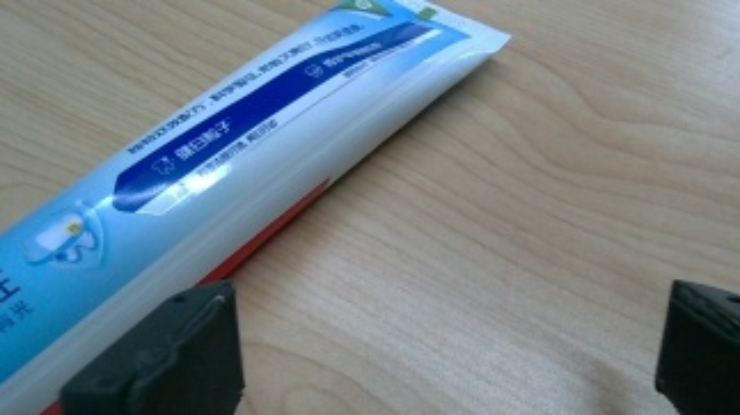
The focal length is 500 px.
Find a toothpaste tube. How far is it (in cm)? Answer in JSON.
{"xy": [140, 235], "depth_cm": 11.0}
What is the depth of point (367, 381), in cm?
12.2
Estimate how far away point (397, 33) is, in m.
0.156
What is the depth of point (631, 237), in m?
0.135
